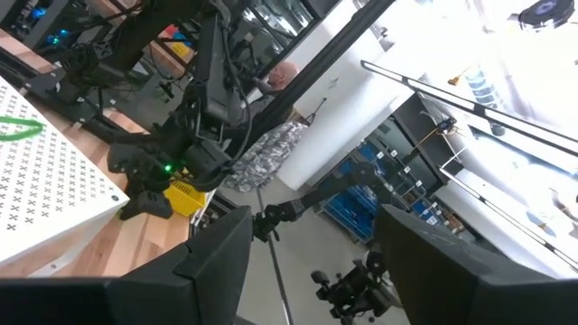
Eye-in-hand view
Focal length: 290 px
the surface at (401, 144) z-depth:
199.6 in.
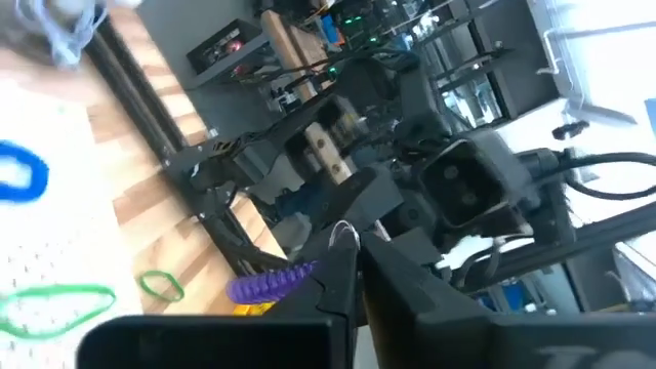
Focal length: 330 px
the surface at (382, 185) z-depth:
7.7 in.
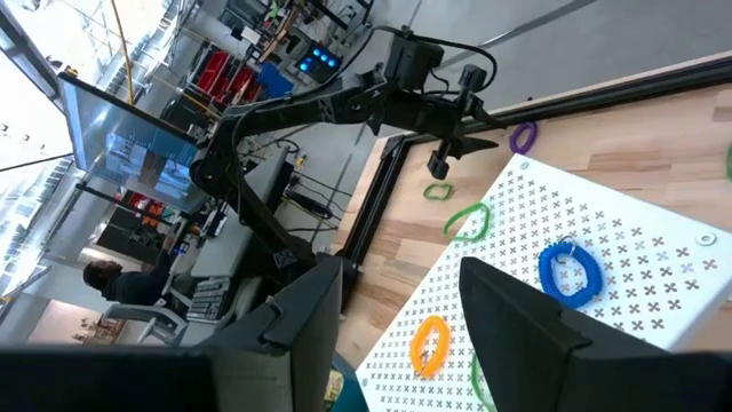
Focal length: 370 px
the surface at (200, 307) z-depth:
56.0 in.
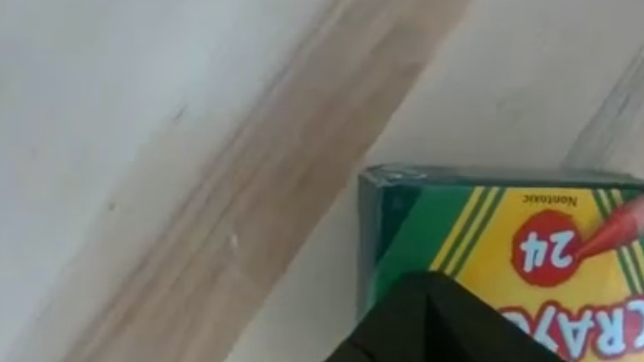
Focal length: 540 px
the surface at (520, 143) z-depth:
5.1 in.
